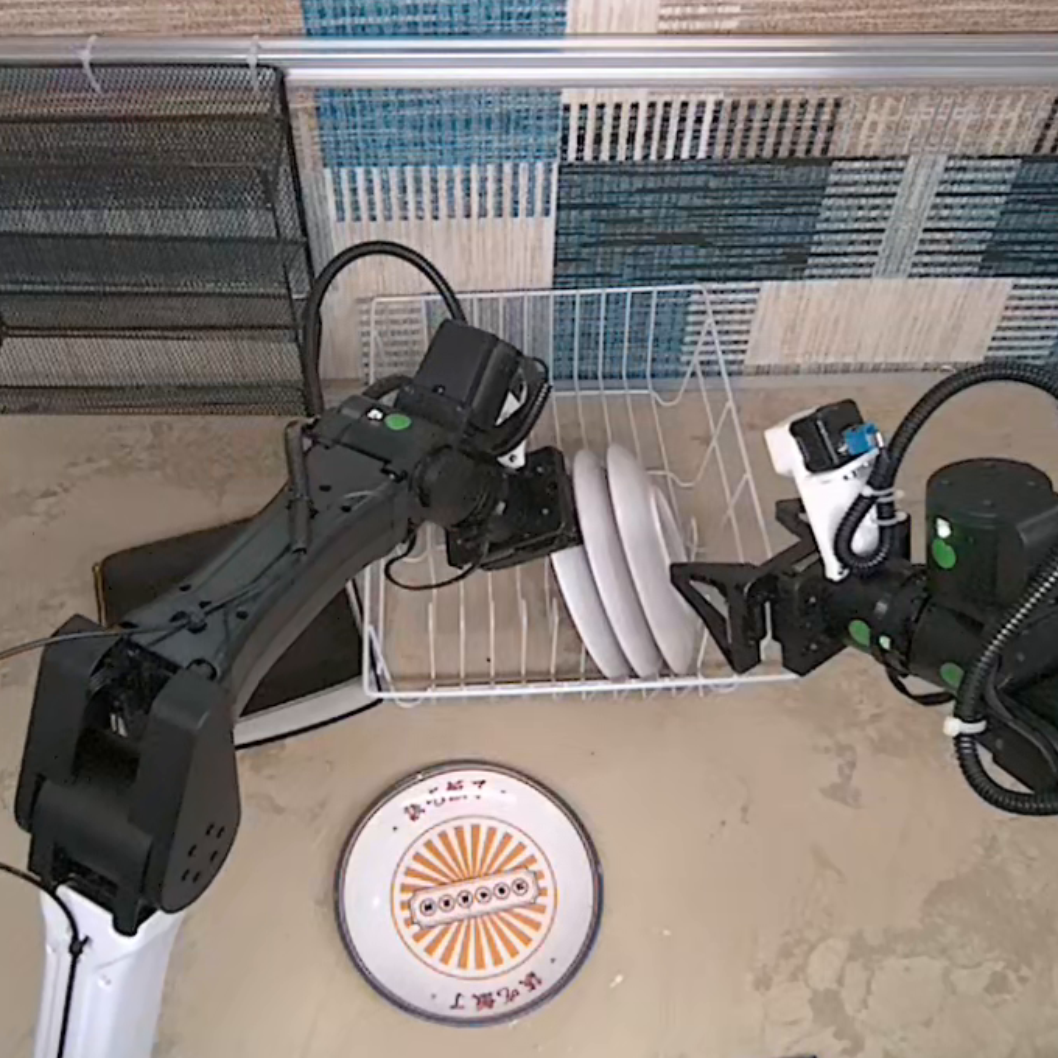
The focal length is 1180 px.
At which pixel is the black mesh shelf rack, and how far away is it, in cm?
(33, 217), 109.7 cm
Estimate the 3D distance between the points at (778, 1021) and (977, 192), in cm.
75.5
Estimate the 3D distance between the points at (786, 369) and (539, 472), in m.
0.540
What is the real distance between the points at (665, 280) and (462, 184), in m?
0.232
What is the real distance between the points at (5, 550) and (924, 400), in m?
0.846
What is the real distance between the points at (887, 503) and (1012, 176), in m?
0.612
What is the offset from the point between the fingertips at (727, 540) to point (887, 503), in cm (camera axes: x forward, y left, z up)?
-12.1, -6.0, 2.4
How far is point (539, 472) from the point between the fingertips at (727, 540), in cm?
14.5
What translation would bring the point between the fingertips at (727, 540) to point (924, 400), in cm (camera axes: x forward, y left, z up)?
-14.5, -7.0, 7.7
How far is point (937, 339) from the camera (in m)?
1.236
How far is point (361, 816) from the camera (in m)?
0.914
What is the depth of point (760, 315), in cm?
121.1
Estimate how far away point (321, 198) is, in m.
1.090
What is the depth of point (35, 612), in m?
1.059
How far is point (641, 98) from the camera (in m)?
1.022
